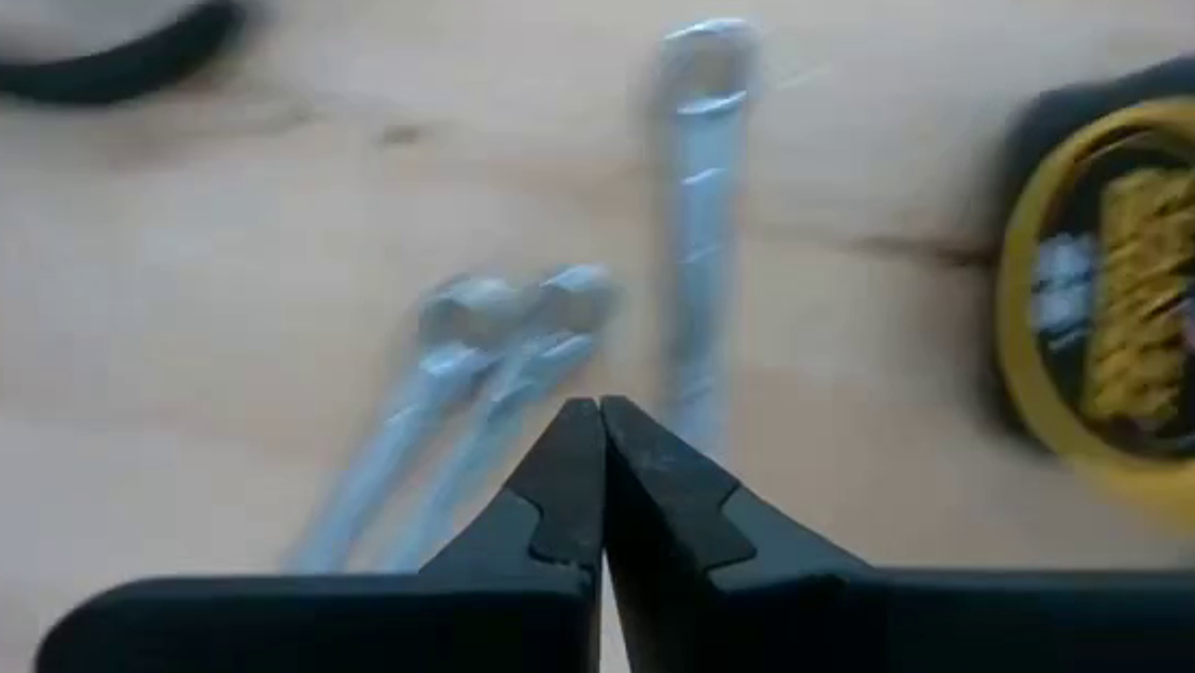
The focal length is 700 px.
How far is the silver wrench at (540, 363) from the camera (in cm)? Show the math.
True size ≈ 7.7 cm
Edges: (441, 542), (595, 265)
Size in pixels = √((595 − 441)² + (542 − 265)²) = 317 px
Depth = focal length × true size / size in pixels = 700 × 7.7 / 317 = 17.0 cm
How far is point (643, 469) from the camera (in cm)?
7.9
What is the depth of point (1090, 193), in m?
0.143
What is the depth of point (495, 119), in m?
0.155
